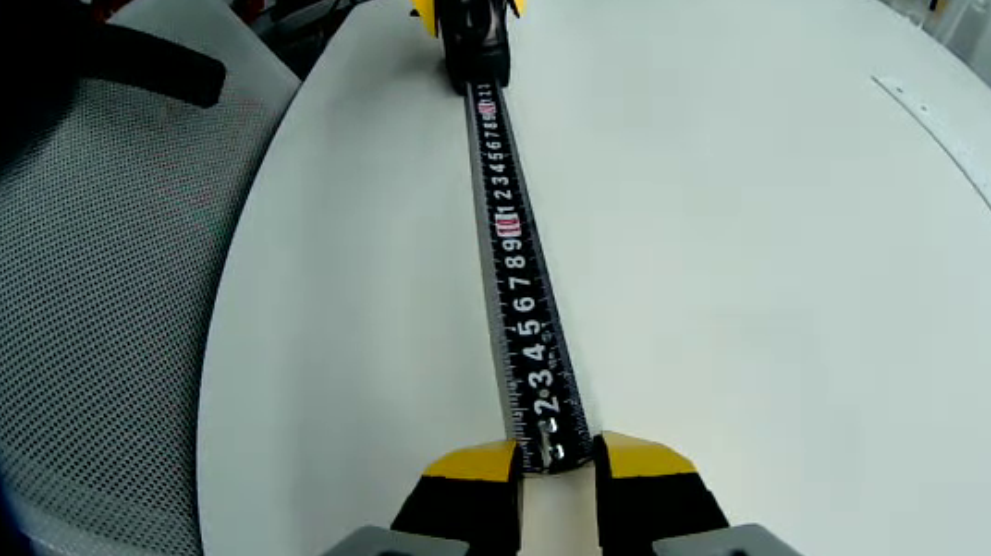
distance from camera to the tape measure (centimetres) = 11.6
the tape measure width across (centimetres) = 2.4
